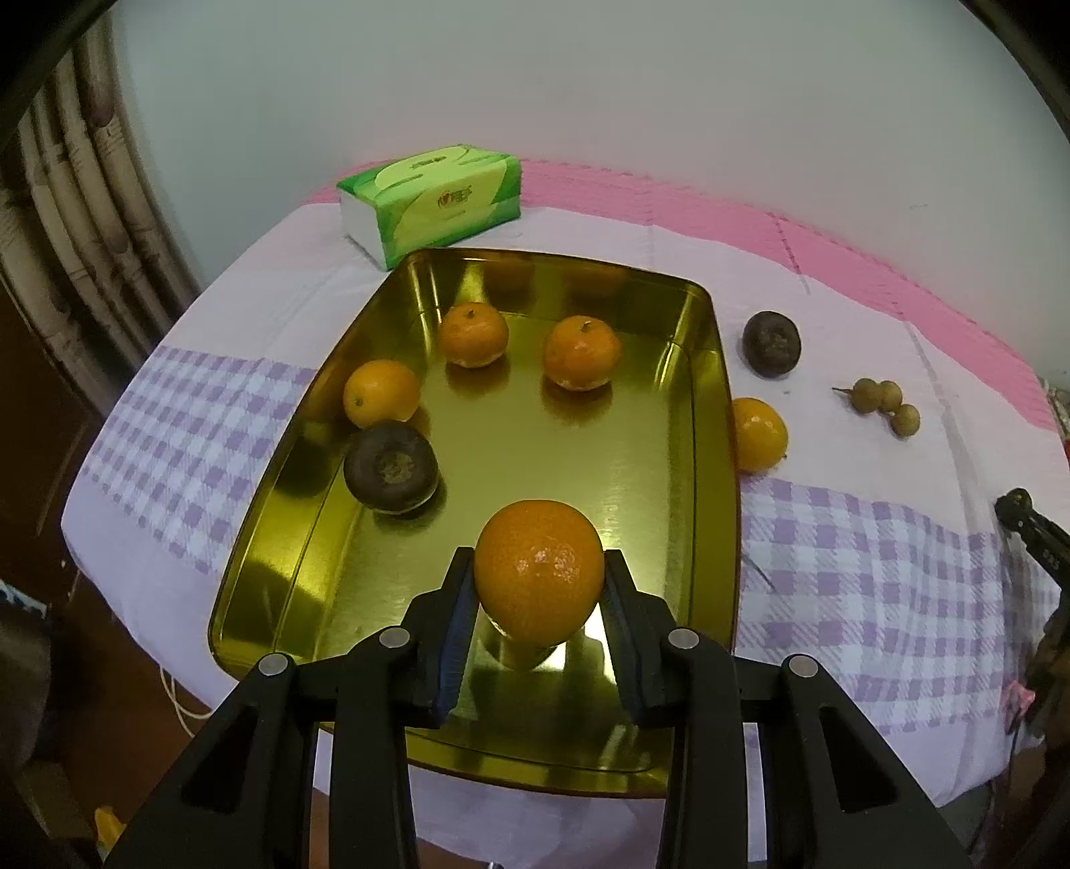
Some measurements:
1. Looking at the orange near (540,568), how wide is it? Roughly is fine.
~3 centimetres
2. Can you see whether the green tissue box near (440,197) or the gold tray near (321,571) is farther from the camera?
the green tissue box
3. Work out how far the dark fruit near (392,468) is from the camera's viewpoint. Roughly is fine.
~16 centimetres
